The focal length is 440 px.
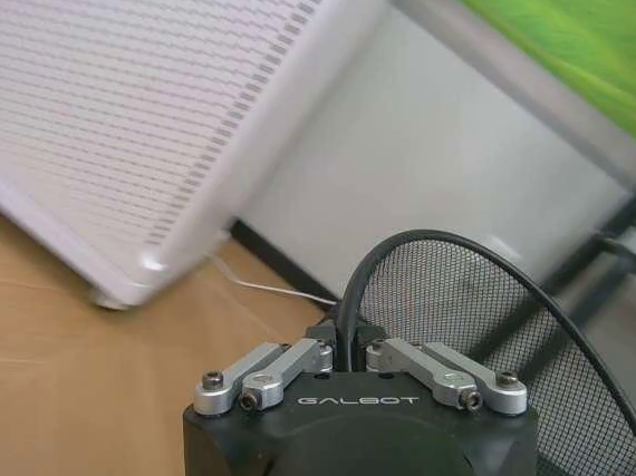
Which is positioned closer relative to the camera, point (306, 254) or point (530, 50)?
point (530, 50)

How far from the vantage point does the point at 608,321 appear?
3.336 feet

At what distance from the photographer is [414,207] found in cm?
102.4

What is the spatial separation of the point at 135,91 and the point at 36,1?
0.515ft

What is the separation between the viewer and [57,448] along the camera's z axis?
0.49 m

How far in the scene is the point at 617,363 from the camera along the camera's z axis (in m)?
1.04

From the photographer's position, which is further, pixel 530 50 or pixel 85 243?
pixel 530 50

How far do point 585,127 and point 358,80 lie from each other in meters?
0.49

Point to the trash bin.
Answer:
(488, 329)

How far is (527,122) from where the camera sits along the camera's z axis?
935mm

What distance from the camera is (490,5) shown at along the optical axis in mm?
887

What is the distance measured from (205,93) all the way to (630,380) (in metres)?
1.15

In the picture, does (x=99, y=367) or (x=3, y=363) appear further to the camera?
(x=99, y=367)

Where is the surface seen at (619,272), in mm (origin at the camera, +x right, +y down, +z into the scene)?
(508, 58, 730)

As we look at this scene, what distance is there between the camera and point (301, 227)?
108.5 cm

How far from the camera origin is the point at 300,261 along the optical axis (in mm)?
1106

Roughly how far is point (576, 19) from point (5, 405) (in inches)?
44.81

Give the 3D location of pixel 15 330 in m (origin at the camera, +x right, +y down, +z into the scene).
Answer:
(-0.395, 0.121, 0.573)
